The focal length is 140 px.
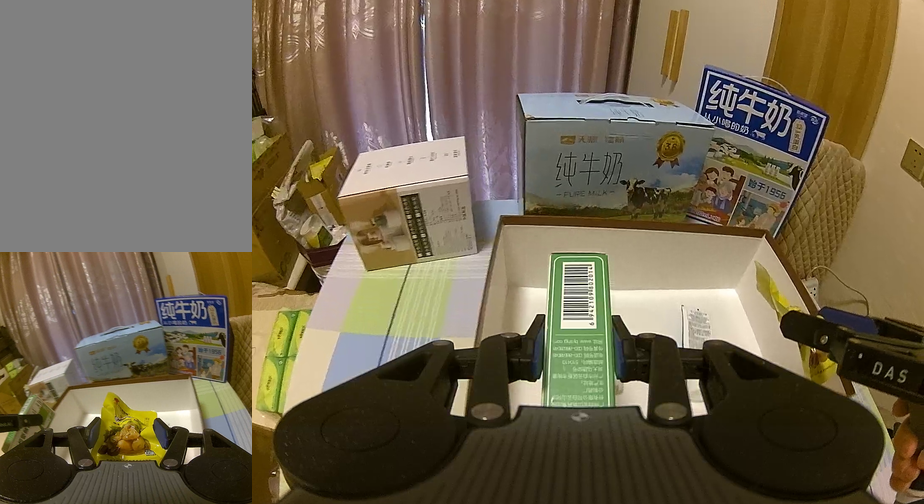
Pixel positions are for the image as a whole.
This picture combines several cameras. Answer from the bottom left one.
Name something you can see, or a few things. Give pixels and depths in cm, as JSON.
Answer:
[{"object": "yellow snack pouch", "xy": [126, 430], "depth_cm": 12.7}]

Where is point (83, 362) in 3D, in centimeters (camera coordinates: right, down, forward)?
(-13.7, -5.1, 44.8)

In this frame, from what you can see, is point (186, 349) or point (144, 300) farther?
point (144, 300)

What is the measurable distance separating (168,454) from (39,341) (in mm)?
1704

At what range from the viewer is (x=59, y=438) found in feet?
0.268

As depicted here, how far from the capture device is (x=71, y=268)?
99.2 cm

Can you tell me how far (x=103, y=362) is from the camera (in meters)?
0.447

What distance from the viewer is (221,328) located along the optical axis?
1.072 feet

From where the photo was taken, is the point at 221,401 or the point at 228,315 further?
the point at 221,401

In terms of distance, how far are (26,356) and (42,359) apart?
10.76 inches

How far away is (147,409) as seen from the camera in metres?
0.393

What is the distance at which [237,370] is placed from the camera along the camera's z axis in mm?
462

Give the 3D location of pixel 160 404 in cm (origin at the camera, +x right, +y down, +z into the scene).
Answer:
(9.2, 7.1, 37.3)

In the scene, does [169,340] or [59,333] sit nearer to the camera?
[169,340]

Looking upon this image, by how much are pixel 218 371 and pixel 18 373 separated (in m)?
1.349

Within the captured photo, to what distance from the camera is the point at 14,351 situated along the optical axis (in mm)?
1447

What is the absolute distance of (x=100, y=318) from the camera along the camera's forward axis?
1.245 metres

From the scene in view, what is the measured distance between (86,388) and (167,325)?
31.6 cm
